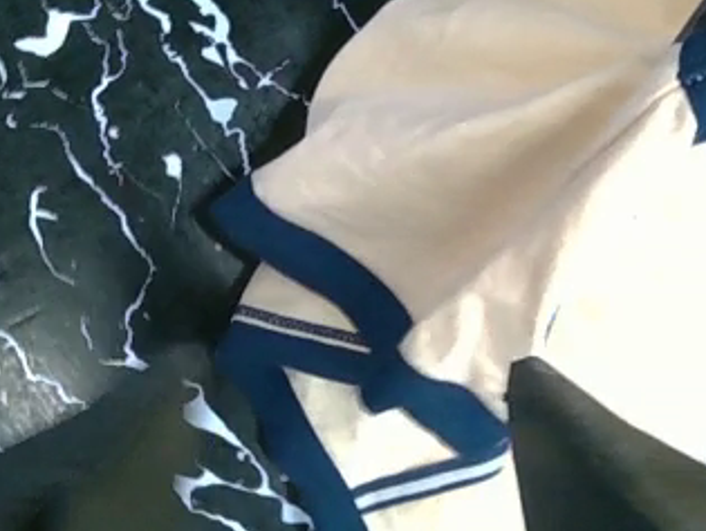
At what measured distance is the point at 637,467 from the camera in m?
0.093

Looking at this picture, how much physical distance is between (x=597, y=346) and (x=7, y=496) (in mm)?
221

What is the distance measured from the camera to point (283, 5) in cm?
24.9

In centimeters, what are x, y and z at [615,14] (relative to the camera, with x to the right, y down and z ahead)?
(6.6, -6.3, 21.7)

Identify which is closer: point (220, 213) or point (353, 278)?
point (353, 278)

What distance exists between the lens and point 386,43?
22.1 centimetres

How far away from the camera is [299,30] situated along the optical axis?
250 millimetres

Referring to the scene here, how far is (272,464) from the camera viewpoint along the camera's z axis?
0.258m

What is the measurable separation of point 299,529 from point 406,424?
0.049 metres

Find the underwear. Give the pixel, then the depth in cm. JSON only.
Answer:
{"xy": [516, 207], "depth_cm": 18.5}

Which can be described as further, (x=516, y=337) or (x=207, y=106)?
(x=207, y=106)

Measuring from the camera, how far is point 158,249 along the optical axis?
0.246 m

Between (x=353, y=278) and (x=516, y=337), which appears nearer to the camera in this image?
(x=516, y=337)

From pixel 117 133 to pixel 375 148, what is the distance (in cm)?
8.3

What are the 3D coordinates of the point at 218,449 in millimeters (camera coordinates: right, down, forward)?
(-39, 53, 254)

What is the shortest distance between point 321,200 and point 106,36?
8.1 cm

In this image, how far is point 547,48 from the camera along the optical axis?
199mm

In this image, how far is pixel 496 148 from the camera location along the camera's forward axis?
0.609ft
